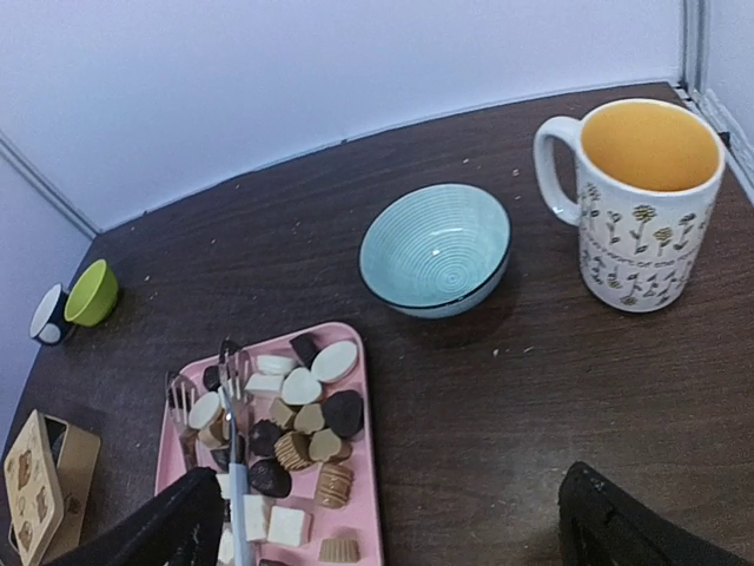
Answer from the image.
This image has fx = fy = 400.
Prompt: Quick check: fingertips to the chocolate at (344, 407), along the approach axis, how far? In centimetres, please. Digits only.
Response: 15.0

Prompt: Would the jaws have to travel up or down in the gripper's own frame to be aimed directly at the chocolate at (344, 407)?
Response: down

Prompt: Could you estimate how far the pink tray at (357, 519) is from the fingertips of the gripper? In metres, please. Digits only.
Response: 0.180

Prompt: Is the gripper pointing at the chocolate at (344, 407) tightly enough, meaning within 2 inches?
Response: nope

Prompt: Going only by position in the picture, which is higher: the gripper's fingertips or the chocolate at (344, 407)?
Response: the chocolate at (344, 407)

